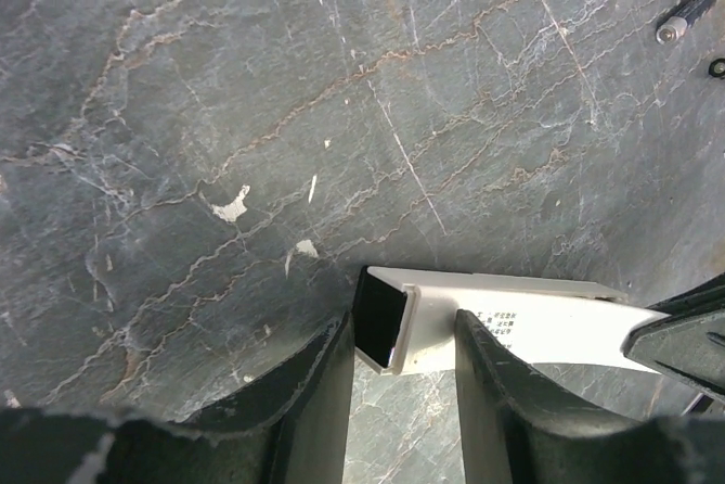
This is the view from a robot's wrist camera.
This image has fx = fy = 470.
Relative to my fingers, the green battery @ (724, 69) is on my right.
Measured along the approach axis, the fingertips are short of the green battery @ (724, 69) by 16.6 cm.
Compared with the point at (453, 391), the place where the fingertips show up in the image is higher.
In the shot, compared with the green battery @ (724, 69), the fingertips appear lower.
